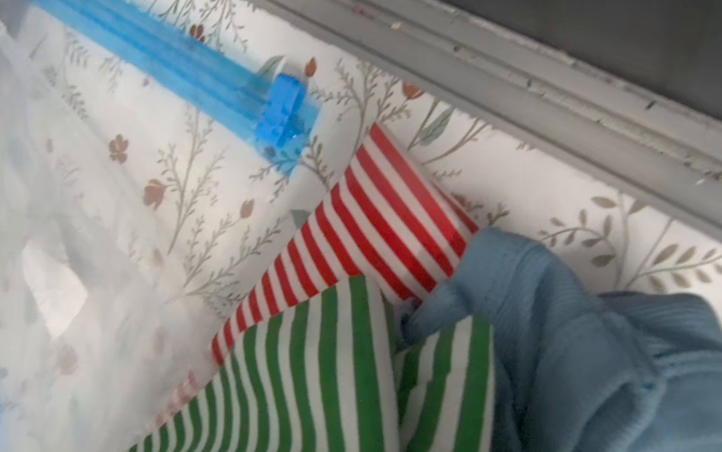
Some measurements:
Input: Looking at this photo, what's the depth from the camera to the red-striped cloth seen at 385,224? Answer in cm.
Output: 18.2
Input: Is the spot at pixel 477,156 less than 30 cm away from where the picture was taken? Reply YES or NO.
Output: YES
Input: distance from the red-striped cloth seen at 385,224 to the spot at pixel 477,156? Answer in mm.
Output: 48
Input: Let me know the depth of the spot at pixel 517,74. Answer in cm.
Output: 23.7
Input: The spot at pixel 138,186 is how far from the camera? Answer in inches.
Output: 11.2
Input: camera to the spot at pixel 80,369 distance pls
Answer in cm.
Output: 28.4
